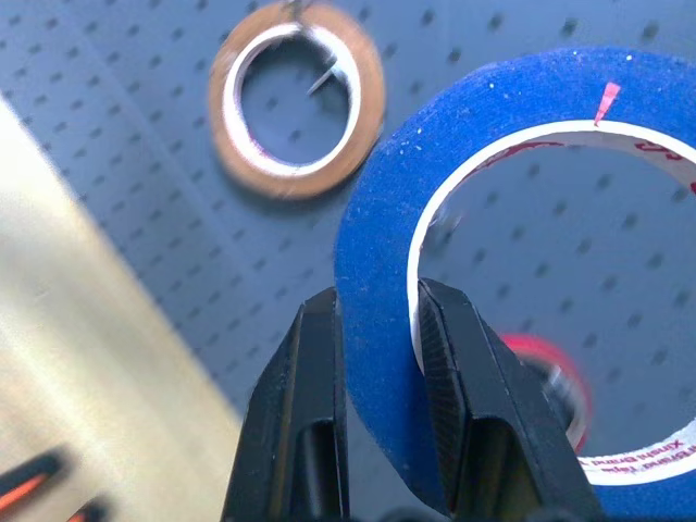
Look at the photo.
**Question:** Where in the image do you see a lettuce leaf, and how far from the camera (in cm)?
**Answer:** No lettuce leaf in view, so I can't say.

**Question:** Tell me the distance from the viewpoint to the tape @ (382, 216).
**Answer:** 10.1 cm

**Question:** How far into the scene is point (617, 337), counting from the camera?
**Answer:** 21.9 cm

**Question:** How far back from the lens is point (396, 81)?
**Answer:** 21.7 cm

